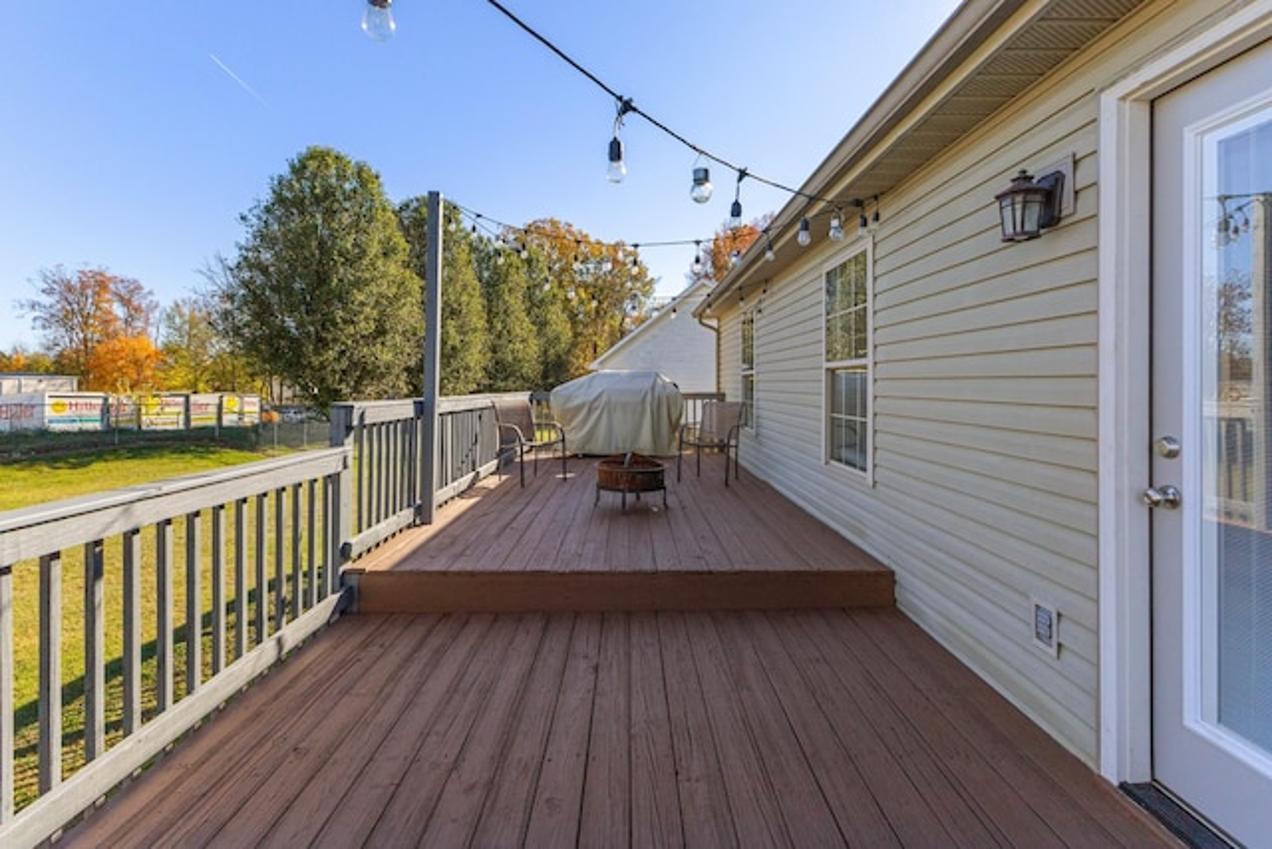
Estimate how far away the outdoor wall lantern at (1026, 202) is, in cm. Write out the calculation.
Opposite edges: (1026, 170), (1026, 241)
Actual span ≈ 24.9 cm
Apparent span = 241 − 170 = 71 px
Focal length ≈ 600 px
Depth = focal length × actual span / apparent span = 600 × 24.9 / 71 = 210.4 cm
